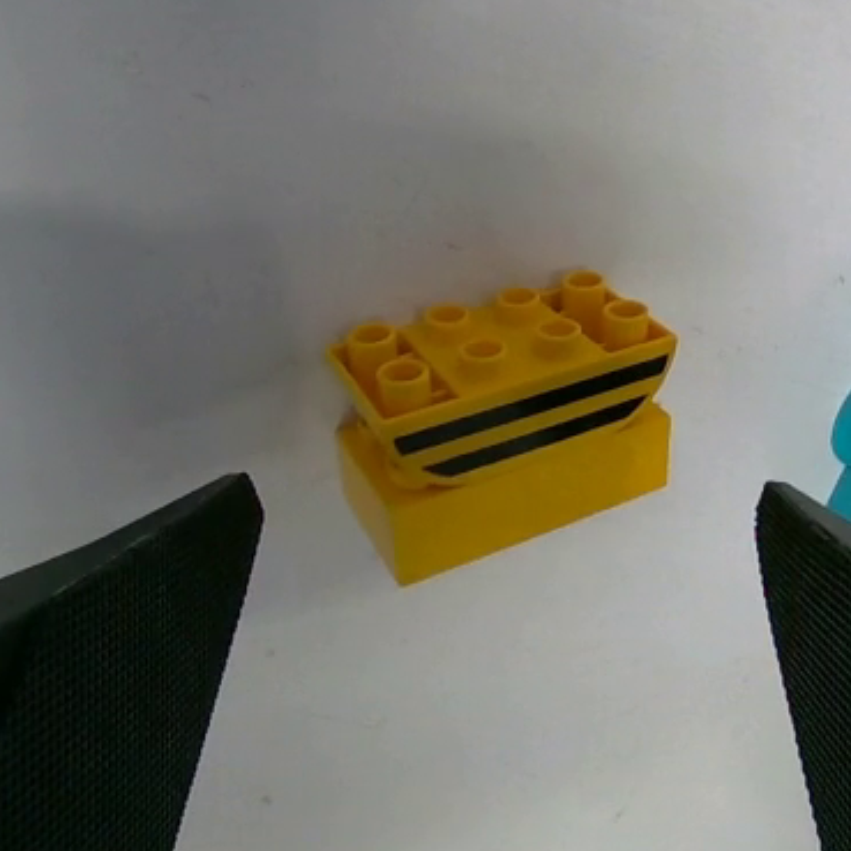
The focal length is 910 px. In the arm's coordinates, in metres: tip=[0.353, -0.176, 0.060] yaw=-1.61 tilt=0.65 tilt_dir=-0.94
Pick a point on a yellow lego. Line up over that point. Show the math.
Yellow lego: at (508, 420)
Spot straight below the gripper: (458, 444)
Gap right in the picture ≈ 0.010 m
Gap up in the picture ≈ 0.002 m
Picture right, in the arm's axes = (cos(yaw), sin(yaw)) = (cos(-1.61), sin(-1.61)) = (-0.039, -0.999)
Picture up, in the arm's axes = (-sin(yaw), cos(yaw)) = (0.999, -0.039)
Move = gap right × picture right + gap up × picture up = 0.010 × (-0.039, -0.999) + 0.002 × (0.999, -0.039) = (0.002, -0.010) m
Target = tip + move = (0.353, -0.176) + (0.002, -0.010) = (0.355, -0.186) m
Length of the move = √(0.002² + (-0.010)²) = 0.010 m
Lined up already (within 0.02 m)? 0.010 < 0.02, so yes
